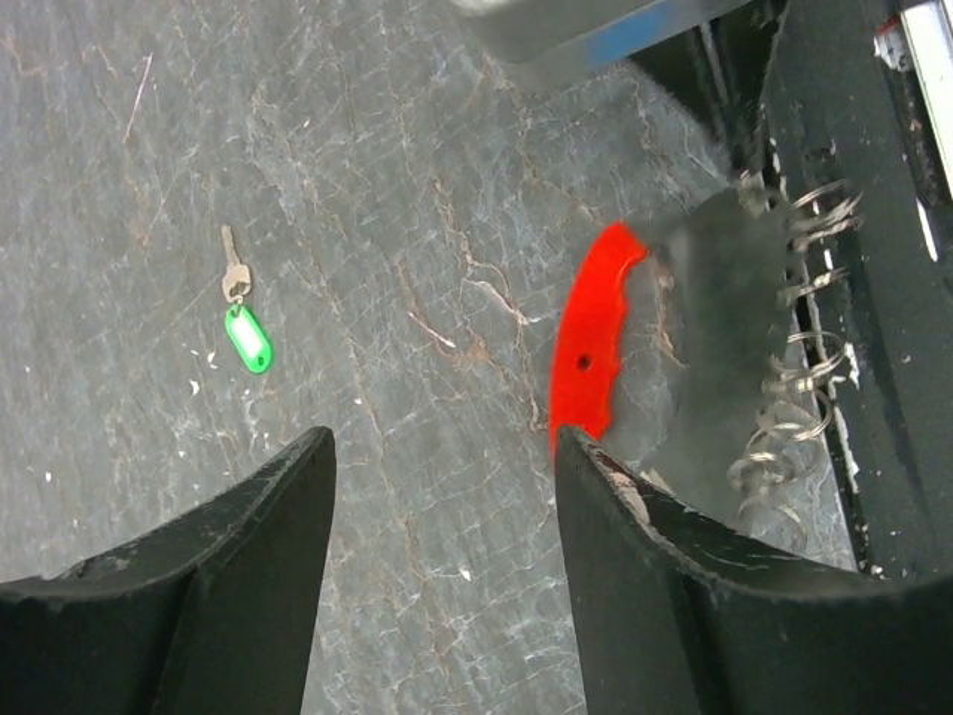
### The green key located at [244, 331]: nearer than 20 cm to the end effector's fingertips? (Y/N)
N

